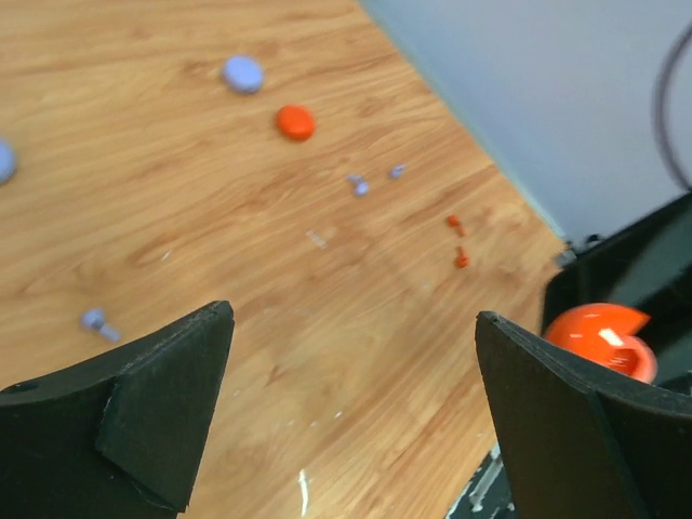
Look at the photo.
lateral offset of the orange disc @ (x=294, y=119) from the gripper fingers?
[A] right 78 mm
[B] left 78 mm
B
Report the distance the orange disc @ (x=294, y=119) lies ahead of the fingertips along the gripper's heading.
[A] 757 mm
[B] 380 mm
B
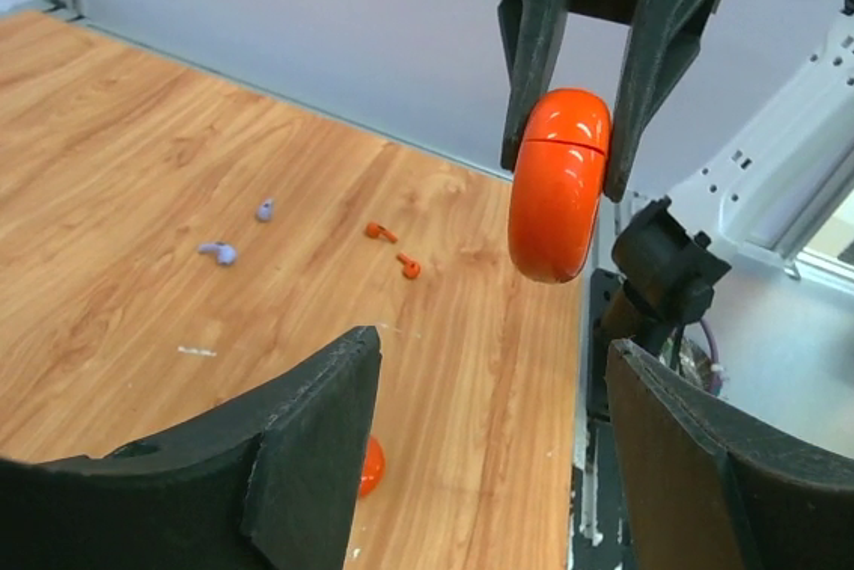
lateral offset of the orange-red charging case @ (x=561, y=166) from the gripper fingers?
right 16 mm
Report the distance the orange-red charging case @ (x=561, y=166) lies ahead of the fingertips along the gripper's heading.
18 mm
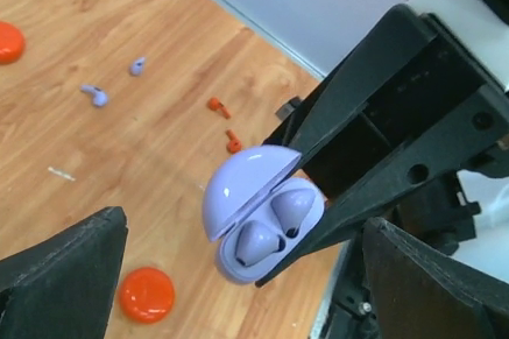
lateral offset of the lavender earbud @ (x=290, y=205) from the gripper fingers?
right 18 mm
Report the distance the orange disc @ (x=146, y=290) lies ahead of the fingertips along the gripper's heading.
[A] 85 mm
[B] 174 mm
A
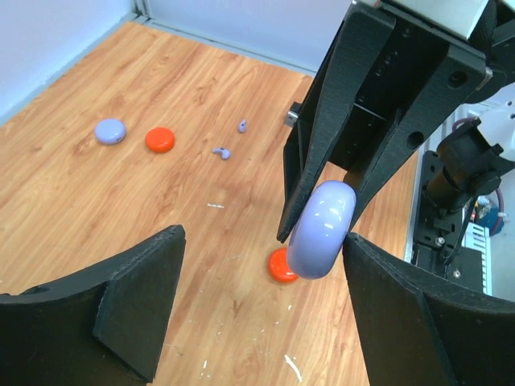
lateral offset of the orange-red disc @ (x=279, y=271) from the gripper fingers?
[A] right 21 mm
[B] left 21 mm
A
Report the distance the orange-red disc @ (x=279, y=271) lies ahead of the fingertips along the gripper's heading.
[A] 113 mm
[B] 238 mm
A
